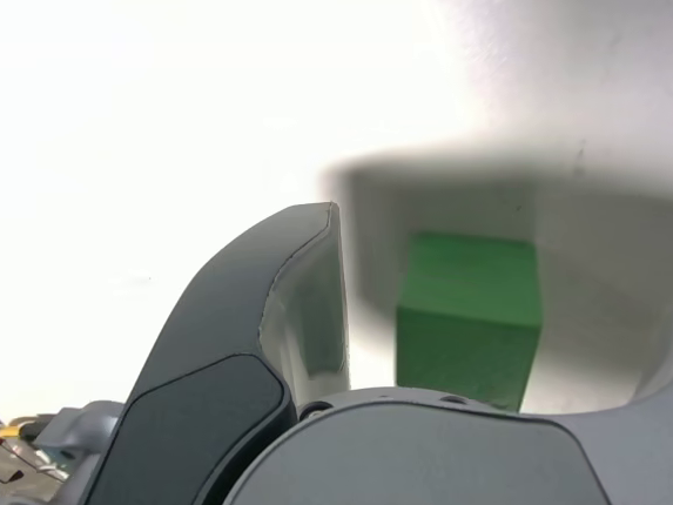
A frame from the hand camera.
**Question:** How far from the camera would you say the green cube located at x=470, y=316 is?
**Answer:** The green cube located at x=470, y=316 sits about 128 mm away.

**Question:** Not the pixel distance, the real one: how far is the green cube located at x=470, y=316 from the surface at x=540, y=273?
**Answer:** Straight line: 45 mm.

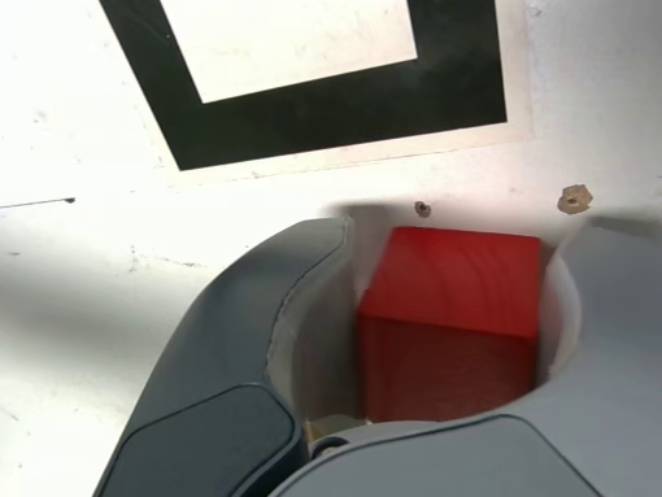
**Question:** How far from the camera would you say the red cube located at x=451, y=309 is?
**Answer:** The red cube located at x=451, y=309 sits about 113 mm away.

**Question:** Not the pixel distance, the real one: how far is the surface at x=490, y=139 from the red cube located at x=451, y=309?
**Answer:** Straight line: 43 mm.

